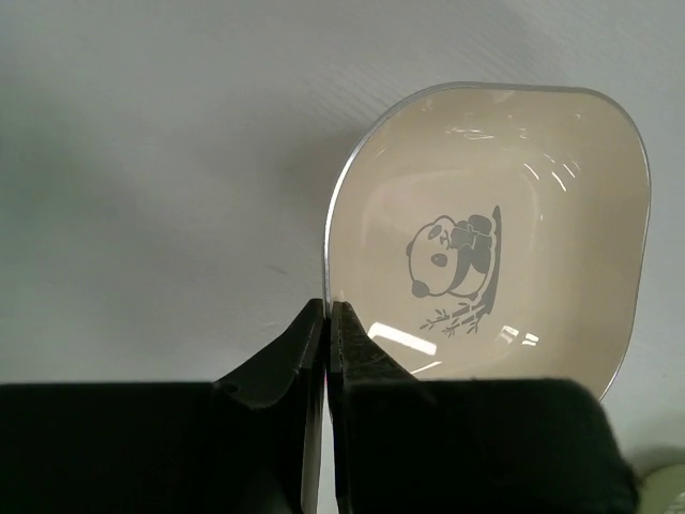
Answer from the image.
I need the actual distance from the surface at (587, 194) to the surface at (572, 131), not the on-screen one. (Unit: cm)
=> About 2.8cm
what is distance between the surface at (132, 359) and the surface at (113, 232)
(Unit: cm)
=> About 6.9cm
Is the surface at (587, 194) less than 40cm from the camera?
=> Yes
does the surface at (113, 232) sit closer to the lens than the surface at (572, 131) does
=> No
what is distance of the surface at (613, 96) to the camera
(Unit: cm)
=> About 22.6cm
